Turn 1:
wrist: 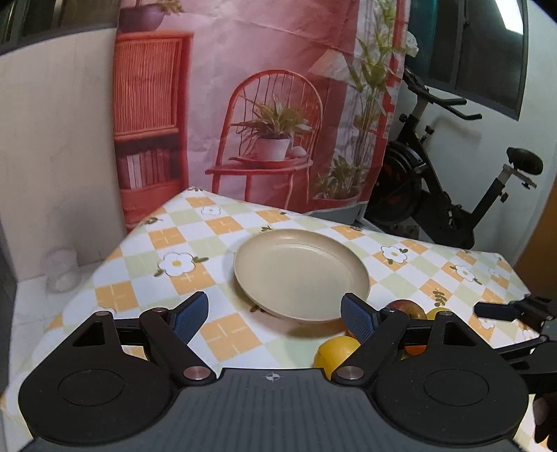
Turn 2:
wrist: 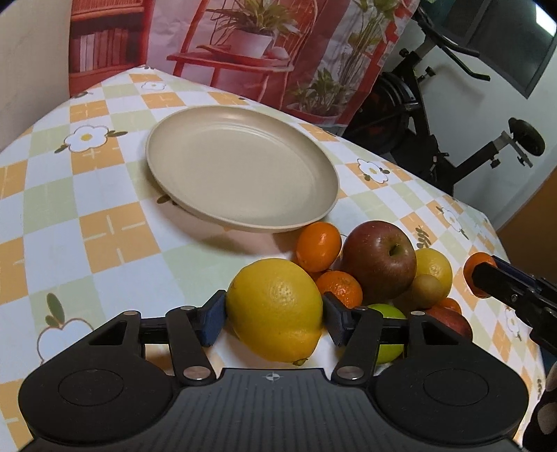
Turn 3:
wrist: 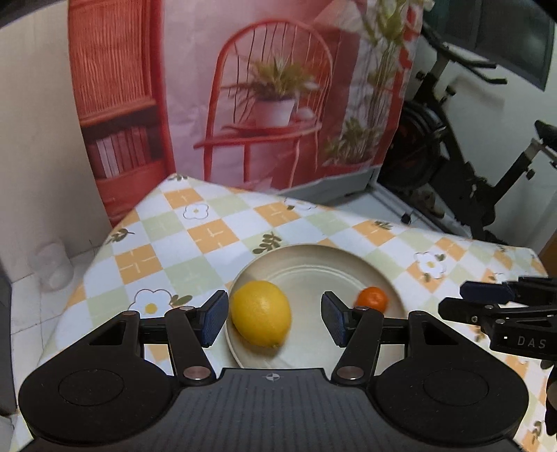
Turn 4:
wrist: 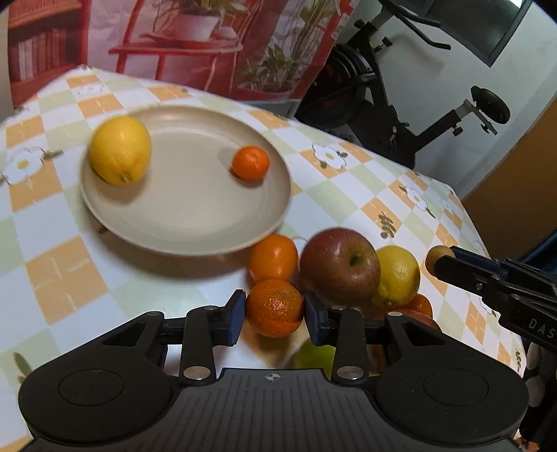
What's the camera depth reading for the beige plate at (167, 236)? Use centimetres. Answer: 19.2 centimetres
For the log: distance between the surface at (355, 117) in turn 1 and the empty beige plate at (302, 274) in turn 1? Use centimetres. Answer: 94.0 centimetres
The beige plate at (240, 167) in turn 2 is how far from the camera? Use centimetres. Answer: 26.3 centimetres
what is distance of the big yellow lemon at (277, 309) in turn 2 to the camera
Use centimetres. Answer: 12.2 centimetres
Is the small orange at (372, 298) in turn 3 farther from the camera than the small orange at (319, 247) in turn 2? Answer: Yes
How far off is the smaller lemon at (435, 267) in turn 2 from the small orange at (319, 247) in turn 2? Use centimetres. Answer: 11.1 centimetres
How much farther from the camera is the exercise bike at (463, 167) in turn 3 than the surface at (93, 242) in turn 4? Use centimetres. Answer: 71.9 centimetres
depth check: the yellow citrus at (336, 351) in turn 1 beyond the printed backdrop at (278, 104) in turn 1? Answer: No
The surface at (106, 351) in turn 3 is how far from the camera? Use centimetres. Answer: 6.1 centimetres
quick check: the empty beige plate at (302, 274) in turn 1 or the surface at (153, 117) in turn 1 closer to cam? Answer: The empty beige plate at (302, 274) in turn 1
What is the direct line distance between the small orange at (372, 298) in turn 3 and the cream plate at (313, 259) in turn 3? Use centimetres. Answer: 9.0 centimetres
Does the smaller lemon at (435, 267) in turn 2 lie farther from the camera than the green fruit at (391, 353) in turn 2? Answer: Yes
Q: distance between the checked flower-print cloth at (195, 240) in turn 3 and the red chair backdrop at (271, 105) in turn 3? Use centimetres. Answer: 53.3 centimetres
